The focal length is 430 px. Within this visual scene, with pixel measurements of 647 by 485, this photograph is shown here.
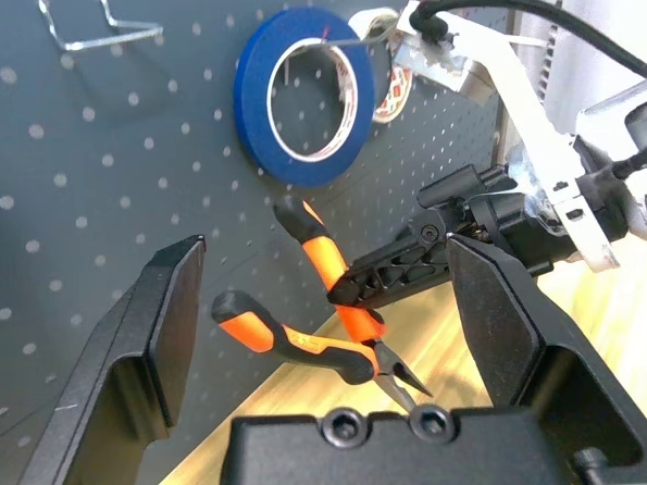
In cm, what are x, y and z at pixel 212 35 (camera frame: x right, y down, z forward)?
(-6.4, -11.9, 24.2)

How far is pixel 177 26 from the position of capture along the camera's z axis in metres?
0.225

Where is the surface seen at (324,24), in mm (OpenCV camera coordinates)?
(1, -141, 275)

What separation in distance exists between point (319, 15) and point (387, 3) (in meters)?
0.122

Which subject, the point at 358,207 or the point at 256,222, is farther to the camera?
the point at 358,207

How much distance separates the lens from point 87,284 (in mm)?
224

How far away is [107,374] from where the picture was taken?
0.074 metres

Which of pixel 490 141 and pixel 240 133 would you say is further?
pixel 490 141

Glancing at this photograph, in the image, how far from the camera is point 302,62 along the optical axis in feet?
0.985

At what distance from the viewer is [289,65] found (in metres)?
0.292

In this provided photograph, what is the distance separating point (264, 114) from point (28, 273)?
0.154 m

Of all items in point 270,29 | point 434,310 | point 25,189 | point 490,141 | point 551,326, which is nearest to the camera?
point 551,326

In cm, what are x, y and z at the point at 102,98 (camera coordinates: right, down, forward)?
(-10.8, -7.1, 20.6)

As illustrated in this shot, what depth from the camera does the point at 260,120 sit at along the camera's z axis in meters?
0.261

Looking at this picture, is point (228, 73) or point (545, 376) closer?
point (545, 376)

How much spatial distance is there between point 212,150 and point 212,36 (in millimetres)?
65

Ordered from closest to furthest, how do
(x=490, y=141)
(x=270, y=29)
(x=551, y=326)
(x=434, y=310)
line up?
(x=551, y=326) < (x=270, y=29) < (x=434, y=310) < (x=490, y=141)

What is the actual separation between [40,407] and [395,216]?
36.1 centimetres

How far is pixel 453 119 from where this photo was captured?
0.528 m

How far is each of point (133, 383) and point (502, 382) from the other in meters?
0.078

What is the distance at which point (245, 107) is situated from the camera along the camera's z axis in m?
0.252

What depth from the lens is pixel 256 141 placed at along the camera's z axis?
0.866 ft

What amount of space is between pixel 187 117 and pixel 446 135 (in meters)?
0.365
